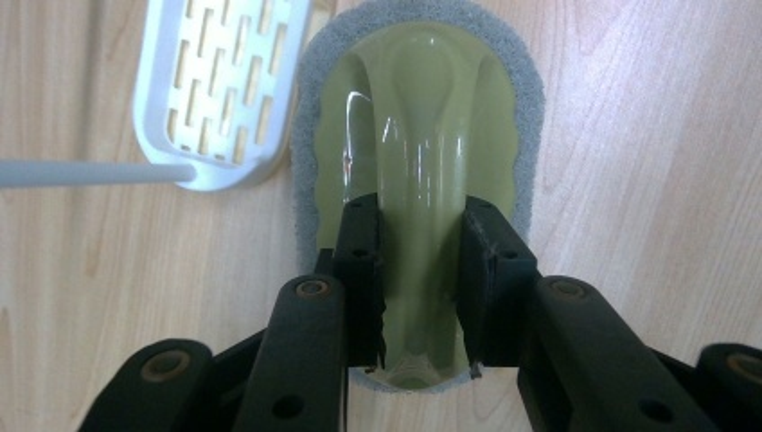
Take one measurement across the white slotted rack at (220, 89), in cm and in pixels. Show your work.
Real size ~ 7.1 cm
Edge pixels: (137, 77), (289, 101)
Size in pixels = sqrt((289 - 137)**2 + (101 - 77)**2) = 154 px
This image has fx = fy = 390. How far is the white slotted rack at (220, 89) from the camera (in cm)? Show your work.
Depth = focal length * real size / size in pixels = 390 * 7.1 / 154 = 18.0 cm
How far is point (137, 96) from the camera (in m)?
0.18
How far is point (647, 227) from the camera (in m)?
0.17
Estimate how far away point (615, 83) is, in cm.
16.6
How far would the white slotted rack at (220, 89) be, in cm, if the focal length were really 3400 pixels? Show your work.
Depth = focal length * real size / size in pixels = 3400 * 7.1 / 154 = 156.8 cm
